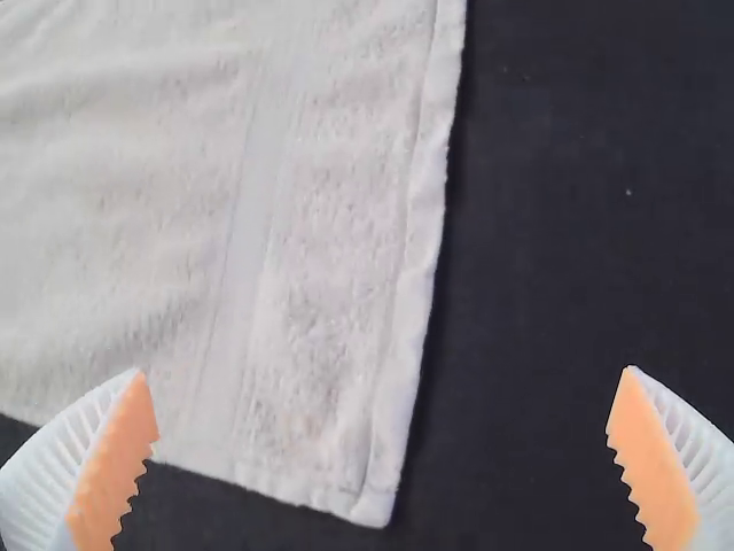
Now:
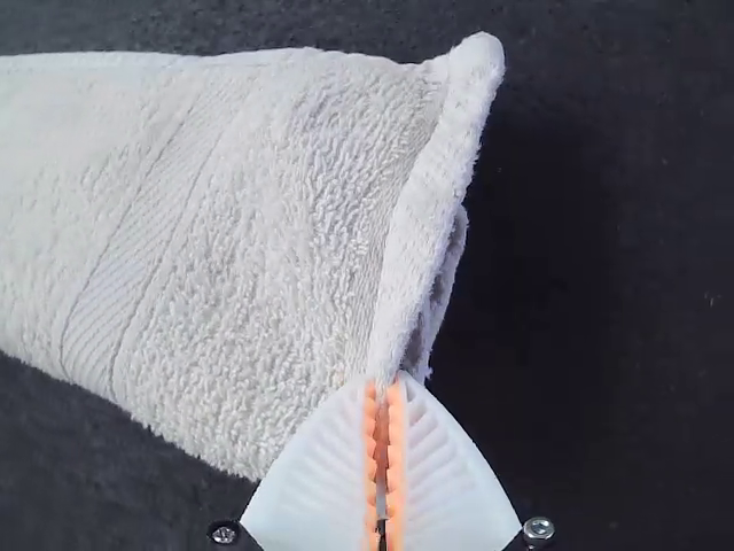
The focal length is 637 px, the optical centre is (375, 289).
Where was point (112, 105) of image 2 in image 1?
[133, 255]
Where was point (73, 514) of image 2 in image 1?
out of view
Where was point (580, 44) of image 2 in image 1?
[486, 195]
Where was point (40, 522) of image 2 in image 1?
out of view
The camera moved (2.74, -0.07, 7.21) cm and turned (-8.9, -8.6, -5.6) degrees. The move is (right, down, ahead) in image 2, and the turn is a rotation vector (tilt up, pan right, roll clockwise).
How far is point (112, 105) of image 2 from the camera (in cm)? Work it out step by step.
Match in image 1: (133, 255)
Lens distortion: too large to triangulate
Depth by eye ≈ 18.7 cm
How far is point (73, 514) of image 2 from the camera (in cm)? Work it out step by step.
Match in image 1: out of view, so can't triangulate
Depth by eye ≈ 17.7 cm
